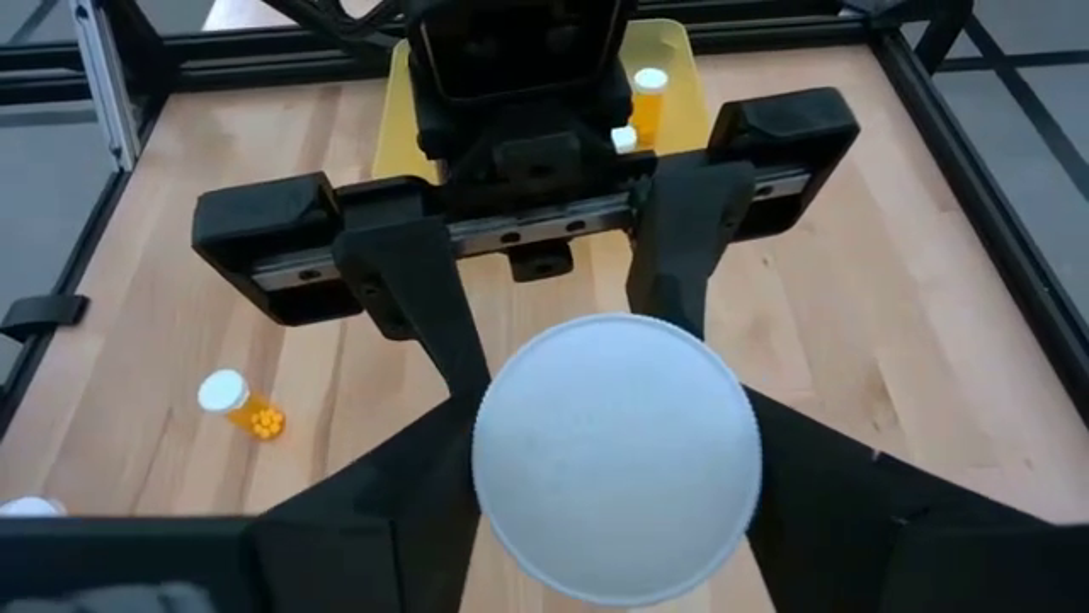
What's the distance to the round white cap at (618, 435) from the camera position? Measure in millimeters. It's about 84 millimeters away.
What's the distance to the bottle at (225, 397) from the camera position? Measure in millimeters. It's about 320 millimeters away.
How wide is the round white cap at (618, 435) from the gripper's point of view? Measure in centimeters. I'd estimate 4.4 centimeters.
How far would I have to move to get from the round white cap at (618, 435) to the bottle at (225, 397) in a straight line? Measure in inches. Around 12.2 inches.
